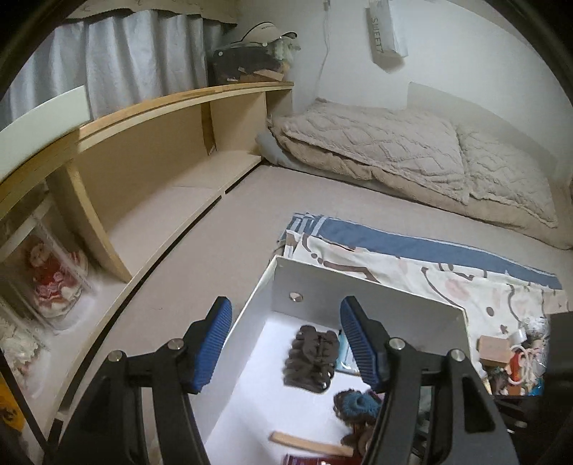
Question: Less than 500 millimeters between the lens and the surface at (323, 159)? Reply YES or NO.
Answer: NO.

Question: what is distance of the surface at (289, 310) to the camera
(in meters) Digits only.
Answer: 0.300

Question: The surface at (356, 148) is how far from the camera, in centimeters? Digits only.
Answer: 63.9

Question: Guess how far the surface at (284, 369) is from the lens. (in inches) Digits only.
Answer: 9.7

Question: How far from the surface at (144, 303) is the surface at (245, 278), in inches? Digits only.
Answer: 7.3

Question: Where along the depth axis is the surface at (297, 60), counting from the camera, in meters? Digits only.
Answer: 0.688

